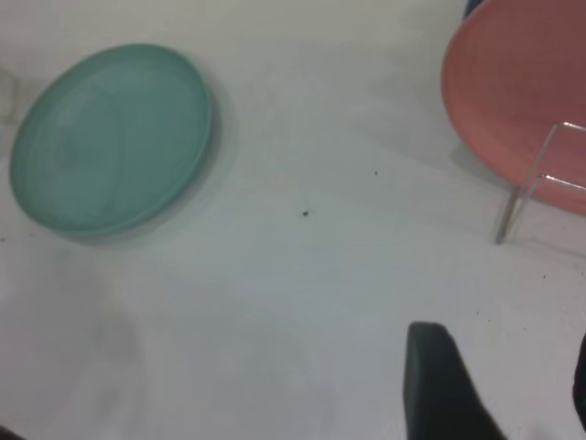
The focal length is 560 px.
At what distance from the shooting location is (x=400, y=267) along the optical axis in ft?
1.362

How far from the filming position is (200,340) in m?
0.434

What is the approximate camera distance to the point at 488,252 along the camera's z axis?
15.84 inches

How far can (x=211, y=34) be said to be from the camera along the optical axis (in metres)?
0.567

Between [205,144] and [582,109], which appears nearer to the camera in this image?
[582,109]

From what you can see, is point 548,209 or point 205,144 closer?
point 548,209

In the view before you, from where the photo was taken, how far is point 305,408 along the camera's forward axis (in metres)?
0.392

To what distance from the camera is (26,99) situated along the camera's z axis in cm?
60.1

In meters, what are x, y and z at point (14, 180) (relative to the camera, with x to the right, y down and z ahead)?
(-0.262, -0.043, 0.538)

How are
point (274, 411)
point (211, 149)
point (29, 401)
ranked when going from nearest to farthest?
point (274, 411) < point (29, 401) < point (211, 149)

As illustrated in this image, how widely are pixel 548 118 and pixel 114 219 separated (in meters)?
0.358

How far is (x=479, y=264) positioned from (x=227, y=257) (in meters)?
0.195

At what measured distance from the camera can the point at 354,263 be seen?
0.426m

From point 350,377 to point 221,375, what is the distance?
97 millimetres

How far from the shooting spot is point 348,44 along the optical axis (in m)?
0.515

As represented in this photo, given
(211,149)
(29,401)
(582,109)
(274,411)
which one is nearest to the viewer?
(582,109)

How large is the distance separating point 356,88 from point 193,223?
0.186 meters

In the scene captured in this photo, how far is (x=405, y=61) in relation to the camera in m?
0.490

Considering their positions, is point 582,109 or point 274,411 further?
point 274,411

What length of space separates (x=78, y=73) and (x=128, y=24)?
8.0 cm

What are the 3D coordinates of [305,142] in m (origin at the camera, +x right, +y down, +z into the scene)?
(0.015, -0.071, 0.484)

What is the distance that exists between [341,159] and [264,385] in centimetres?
19.2

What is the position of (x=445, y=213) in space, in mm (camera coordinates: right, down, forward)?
(119, -9, 423)
